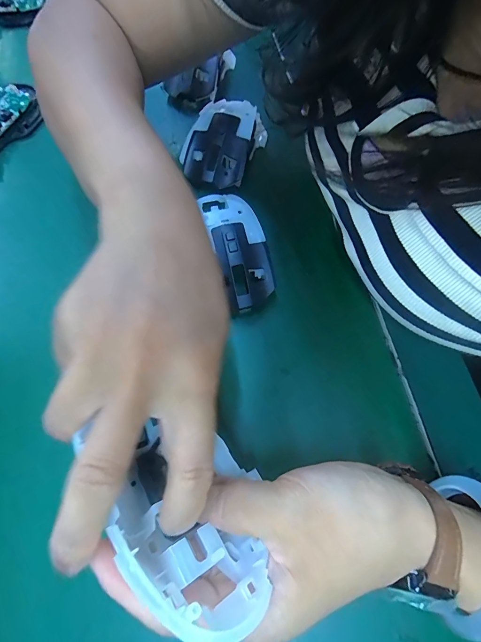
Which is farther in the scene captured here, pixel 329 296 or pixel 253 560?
pixel 329 296

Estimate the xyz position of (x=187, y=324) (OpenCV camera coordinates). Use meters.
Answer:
(-0.022, 0.002, 0.139)

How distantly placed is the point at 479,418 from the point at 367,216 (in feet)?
0.579

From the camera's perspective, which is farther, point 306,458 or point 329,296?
point 329,296

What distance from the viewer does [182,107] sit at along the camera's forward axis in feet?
1.153

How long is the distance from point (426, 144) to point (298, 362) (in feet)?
0.523

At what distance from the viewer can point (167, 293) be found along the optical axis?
0.469ft

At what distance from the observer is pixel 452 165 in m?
0.166

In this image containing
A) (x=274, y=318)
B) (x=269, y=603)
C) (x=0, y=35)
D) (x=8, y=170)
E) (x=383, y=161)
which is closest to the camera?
(x=269, y=603)

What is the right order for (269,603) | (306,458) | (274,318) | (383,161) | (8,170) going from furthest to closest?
1. (8,170)
2. (274,318)
3. (306,458)
4. (383,161)
5. (269,603)

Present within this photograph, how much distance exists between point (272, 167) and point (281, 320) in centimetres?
16.3

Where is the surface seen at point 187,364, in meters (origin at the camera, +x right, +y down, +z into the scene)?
(-0.021, 0.017, 0.134)

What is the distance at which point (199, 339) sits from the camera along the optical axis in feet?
0.459

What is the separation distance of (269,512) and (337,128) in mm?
226

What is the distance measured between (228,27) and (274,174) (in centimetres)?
12.0

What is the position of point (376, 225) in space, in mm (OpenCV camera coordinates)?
(90, -63, 225)

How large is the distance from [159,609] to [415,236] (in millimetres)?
214

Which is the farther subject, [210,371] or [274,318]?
[274,318]

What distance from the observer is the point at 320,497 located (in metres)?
0.138

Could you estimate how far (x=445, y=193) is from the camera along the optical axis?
169 mm

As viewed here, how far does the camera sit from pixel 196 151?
1.007ft

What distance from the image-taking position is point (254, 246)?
0.262m

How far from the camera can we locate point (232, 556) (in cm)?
15.2
